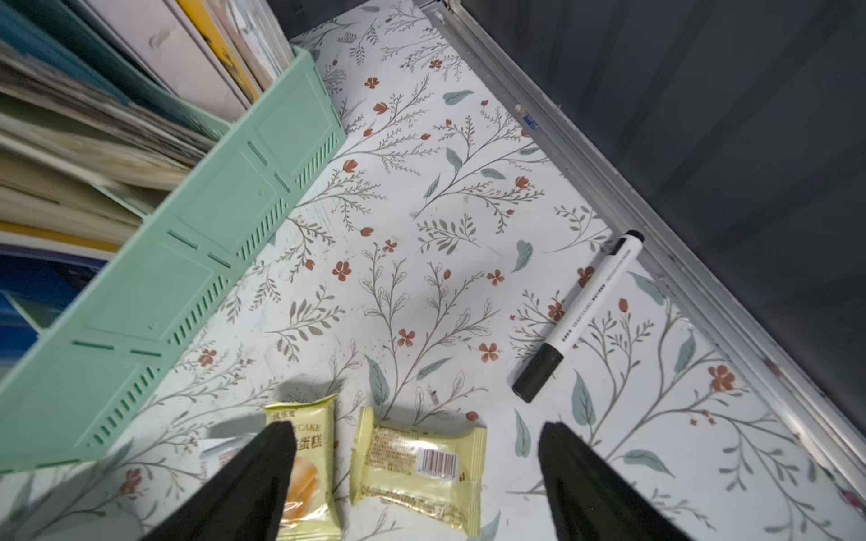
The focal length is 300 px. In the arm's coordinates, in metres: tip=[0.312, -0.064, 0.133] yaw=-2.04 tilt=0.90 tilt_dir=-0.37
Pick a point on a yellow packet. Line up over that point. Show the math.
Yellow packet: at (418, 460)
Where the gripper would land: (444, 425)
Error right in the picture ≈ -0.018 m
Error up in the picture ≈ -0.020 m
Picture right, in the arm's axes = (cos(yaw), sin(yaw)) = (cos(-2.04), sin(-2.04)) = (-0.452, -0.892)
Picture up, in the arm's axes = (-sin(yaw), cos(yaw)) = (0.892, -0.452)
Move = error right · picture right + error up · picture up = -0.018 · (-0.452, -0.892) + (-0.020) · (0.892, -0.452) = (-0.010, 0.025) m
Target = tip + move = (0.312, -0.064) + (-0.010, 0.025) = (0.302, -0.039) m
Distance to move = √((-0.010)² + 0.025²) = 0.027 m
Lined up before moving (within 0.02 m)? 0.027 ≥ 0.02, so no
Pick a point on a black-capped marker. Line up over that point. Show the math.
Black-capped marker: at (580, 318)
Where the gripper would land: (444, 425)
Error right in the picture ≈ 0.097 m
Error up in the picture ≈ 0.064 m
Picture right, in the arm's axes = (cos(yaw), sin(yaw)) = (cos(-2.04), sin(-2.04)) = (-0.452, -0.892)
Picture up, in the arm's axes = (-sin(yaw), cos(yaw)) = (0.892, -0.452)
Move = error right · picture right + error up · picture up = 0.097 · (-0.452, -0.892) + 0.064 · (0.892, -0.452) = (0.013, -0.115) m
Target = tip + move = (0.312, -0.064) + (0.013, -0.115) = (0.325, -0.179) m
Distance to move = √(0.013² + (-0.115)²) = 0.116 m
Lined up before moving (within 0.02 m)? 0.116 ≥ 0.02, so no
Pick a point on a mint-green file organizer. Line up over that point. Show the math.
Mint-green file organizer: at (188, 262)
Where the gripper would land: (444, 425)
Error right in the picture ≈ -0.187 m
Error up in the picture ≈ 0.101 m
Picture right, in the arm's axes = (cos(yaw), sin(yaw)) = (cos(-2.04), sin(-2.04)) = (-0.452, -0.892)
Picture up, in the arm's axes = (-sin(yaw), cos(yaw)) = (0.892, -0.452)
Move = error right · picture right + error up · picture up = -0.187 · (-0.452, -0.892) + 0.101 · (0.892, -0.452) = (0.175, 0.121) m
Target = tip + move = (0.312, -0.064) + (0.175, 0.121) = (0.487, 0.057) m
Distance to move = √(0.175² + 0.121²) = 0.213 m
Lined up before moving (within 0.02 m)? 0.213 ≥ 0.02, so no
